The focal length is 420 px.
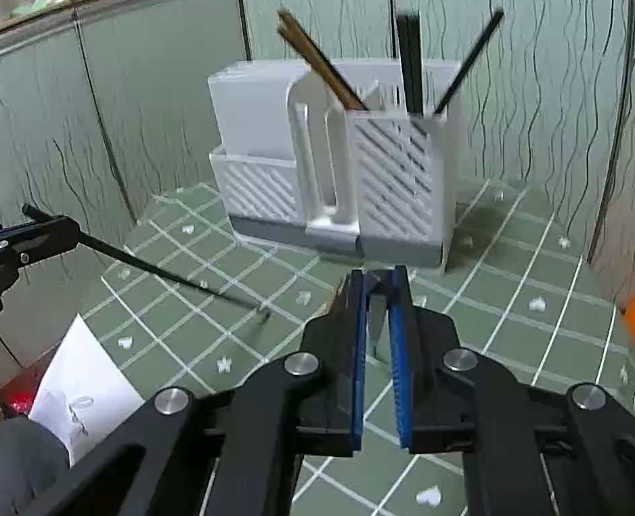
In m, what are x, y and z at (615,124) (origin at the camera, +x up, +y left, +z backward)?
(0.202, -0.484, -0.526)

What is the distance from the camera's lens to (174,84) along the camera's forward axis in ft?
2.88

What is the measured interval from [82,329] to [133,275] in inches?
3.53

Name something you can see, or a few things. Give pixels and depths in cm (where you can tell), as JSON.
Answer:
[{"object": "thin black chopstick", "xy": [156, 270]}, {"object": "white paper", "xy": [72, 401], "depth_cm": 30.9}]

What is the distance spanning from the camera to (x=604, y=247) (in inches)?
25.65

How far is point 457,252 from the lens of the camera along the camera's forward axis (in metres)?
0.41

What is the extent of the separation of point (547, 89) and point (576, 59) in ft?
0.25

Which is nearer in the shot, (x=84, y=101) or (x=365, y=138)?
(x=365, y=138)

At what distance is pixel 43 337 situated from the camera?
0.82 m

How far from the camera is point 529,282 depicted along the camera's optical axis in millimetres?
355

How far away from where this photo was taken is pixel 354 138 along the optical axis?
321 mm

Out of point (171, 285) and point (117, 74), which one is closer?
point (171, 285)

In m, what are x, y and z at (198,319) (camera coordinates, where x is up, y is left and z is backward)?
(-0.061, 0.113, -0.383)

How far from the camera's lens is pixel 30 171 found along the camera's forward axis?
689mm

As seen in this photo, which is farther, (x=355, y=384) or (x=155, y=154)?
(x=155, y=154)

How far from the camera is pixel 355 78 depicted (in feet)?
1.20

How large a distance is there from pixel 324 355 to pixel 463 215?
0.40 m

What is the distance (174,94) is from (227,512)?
3.240 feet
